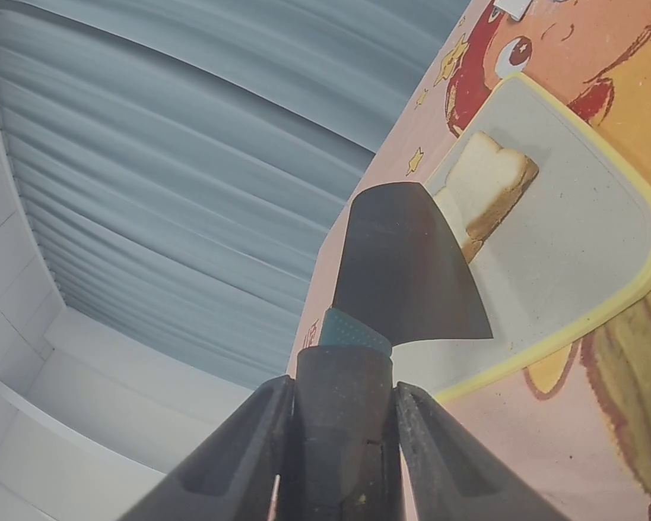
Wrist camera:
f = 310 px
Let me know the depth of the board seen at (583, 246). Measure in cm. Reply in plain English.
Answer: About 9.6 centimetres from the camera.
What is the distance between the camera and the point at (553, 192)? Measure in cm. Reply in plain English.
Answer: 11.9 centimetres.
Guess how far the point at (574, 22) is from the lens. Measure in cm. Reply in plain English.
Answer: 12.5 centimetres, roughly.
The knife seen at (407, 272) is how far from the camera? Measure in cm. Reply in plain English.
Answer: 12.4 centimetres from the camera.
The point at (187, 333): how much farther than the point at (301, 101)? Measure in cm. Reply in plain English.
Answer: 155.7 centimetres behind.
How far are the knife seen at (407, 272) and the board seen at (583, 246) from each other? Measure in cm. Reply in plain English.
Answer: roughly 7.2 centimetres
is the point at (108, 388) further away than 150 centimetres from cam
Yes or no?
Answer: yes
